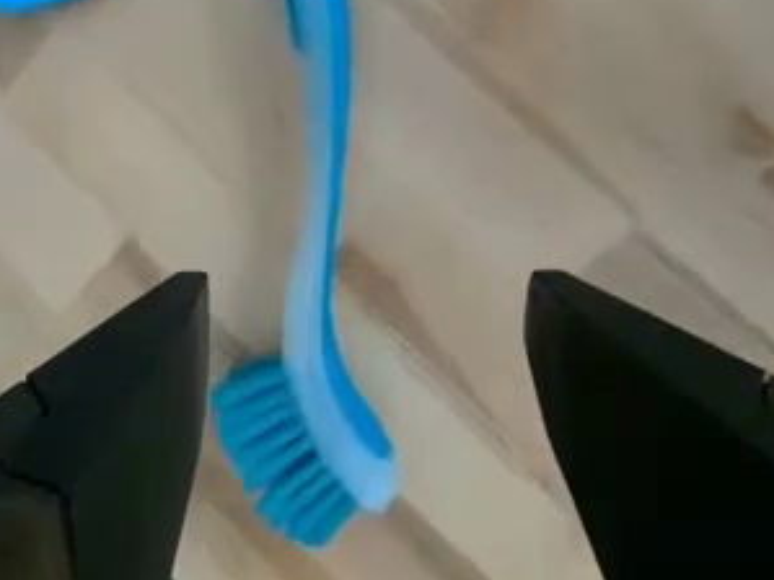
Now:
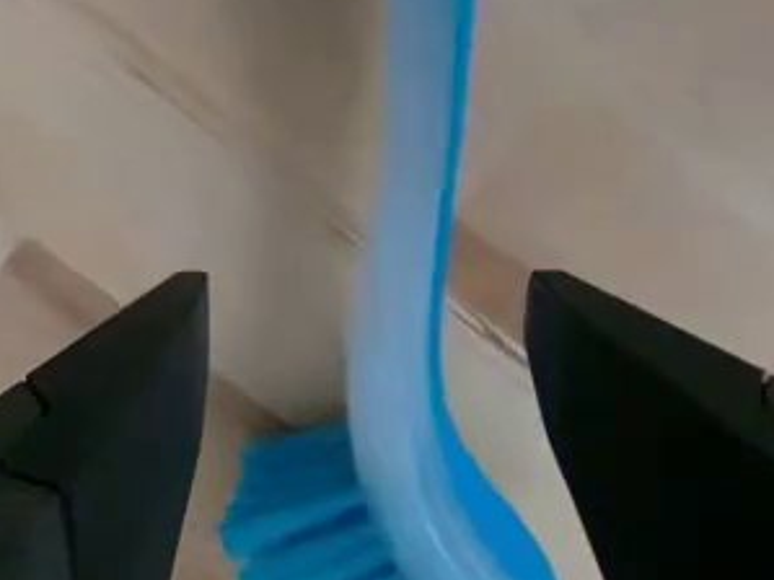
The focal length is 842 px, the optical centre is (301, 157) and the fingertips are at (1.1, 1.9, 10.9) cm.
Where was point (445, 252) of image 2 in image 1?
[332, 259]
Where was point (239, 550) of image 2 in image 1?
[231, 445]
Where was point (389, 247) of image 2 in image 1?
[309, 247]
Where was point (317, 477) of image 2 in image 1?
[271, 398]
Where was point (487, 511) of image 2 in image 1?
[353, 401]
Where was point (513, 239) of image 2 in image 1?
[376, 252]
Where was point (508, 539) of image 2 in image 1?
[367, 426]
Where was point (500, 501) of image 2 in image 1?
[363, 403]
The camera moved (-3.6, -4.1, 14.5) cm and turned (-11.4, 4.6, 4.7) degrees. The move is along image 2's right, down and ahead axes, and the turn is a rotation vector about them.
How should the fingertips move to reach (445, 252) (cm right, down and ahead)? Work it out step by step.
Match in image 1: (332, 259)
Lens distortion: small
With the camera's turn undone = (332, 259) rotated by (11.4, -4.6, -4.7) degrees = (266, 91)
Parallax in x = 266 - 445 = -179 px
Pixels from centre = 266 - 301 = -35 px
Depth = (focal length * move right - pixels from centre * move ahead) / parallax = (842 * (-3.6) - (-35) * 14.5) / (-179) = (-3031.2 - (-507.5)) / (-179) = -2523.7 / (-179) = 14.1 cm
Right of the camera = (x - centre x) * depth / focal length = (445 - 301) * 14.1 / 842 = 2.4 cm
Down from the camera = (y - centre y) * depth / focal length = (252 - 157) * 14.1 / 842 = 1.6 cm
From the fingertips = (right, down, depth) - fingertips = (2.4, 1.6, 14.1) - (1.1, 1.9, 10.9) = (1.3, -0.3, 3.2) cm
Between the fingers? no
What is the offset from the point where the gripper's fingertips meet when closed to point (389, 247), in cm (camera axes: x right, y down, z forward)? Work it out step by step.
Match in image 1: (309, 247)
Lens distortion: small
With the camera's turn undone = (309, 247) rotated by (11.4, -4.6, -4.7) degrees = (242, 81)
Parallax in y = 81 - 247 = -166 px
Pixels from centre = 81 - 157 = -76 px
Depth = (focal length * move down - pixels from centre * move ahead) / parallax = (842 * (-4.1) - (-76) * 14.5) / (-166) = (-3452.2 - (-1102)) / (-166) = -2350.2 / (-166) = 14.2 cm
Right of the camera = (x - centre x) * depth / focal length = (389 - 301) * 14.2 / 842 = 1.5 cm
Down from the camera = (y - centre y) * depth / focal length = (247 - 157) * 14.2 / 842 = 1.5 cm
From the fingertips = (right, down, depth) - fingertips = (1.5, 1.5, 14.2) - (1.1, 1.9, 10.9) = (0.4, -0.4, 3.3) cm
Between the fingers? no
